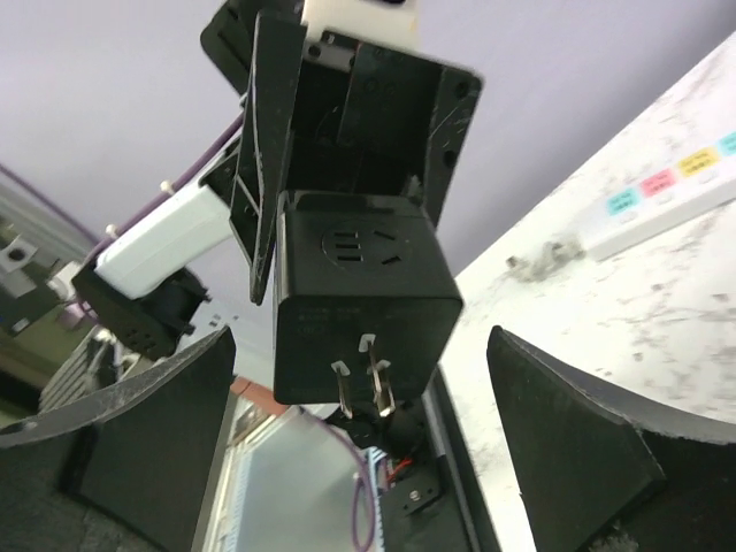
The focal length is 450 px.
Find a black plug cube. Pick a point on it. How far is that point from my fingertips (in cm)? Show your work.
Where the fingertips would meet: pixel (360, 340), depth ~ 14.9 cm
Black plug cube: pixel (361, 267), depth ~ 14.3 cm
Ahead = object depth - fingertip depth = 14.3 - 14.9 = -0.6 cm
Right of the fingertips ~ 0.0 cm
Down from the fingertips ~ -2.4 cm
Distance = sqrt(ahead**2 + right**2 + down**2) = sqrt((-0.6)**2 + 0.0**2 + (-2.4)**2) = 2.5 cm
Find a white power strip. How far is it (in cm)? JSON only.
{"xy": [681, 192], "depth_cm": 49.4}
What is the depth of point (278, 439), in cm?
92.1
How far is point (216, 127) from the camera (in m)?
0.70
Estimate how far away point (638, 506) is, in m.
0.07
